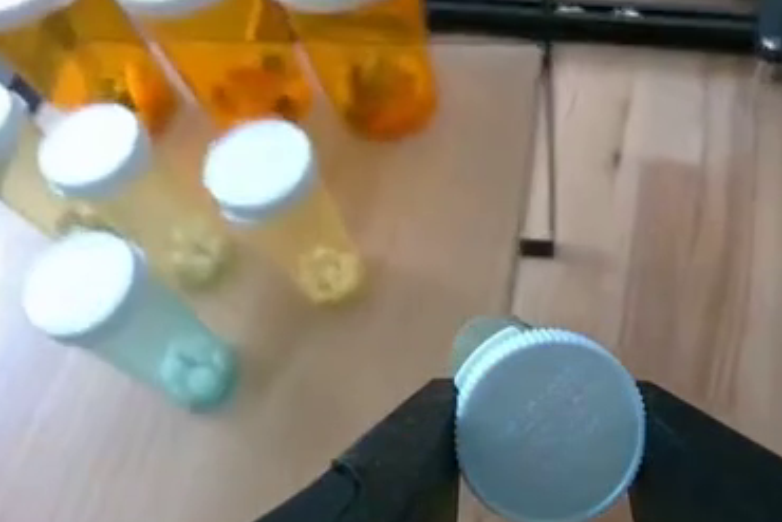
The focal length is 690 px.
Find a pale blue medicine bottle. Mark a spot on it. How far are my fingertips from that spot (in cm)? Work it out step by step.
Where the fingertips would meet: at (554, 415), depth ~ 11.0 cm
Pale blue medicine bottle: at (548, 423), depth ~ 9.2 cm
Ahead = object depth - fingertip depth = 9.2 - 11.0 = -1.8 cm
Right of the fingertips ~ -0.2 cm
Down from the fingertips ~ -0.2 cm
Straight-line distance = sqrt(ahead**2 + right**2 + down**2) = sqrt((-1.8)**2 + (-0.2)**2 + (-0.2)**2) = 1.8 cm
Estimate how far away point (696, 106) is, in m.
0.41
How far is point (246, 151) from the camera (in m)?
0.16
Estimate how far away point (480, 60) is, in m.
0.25
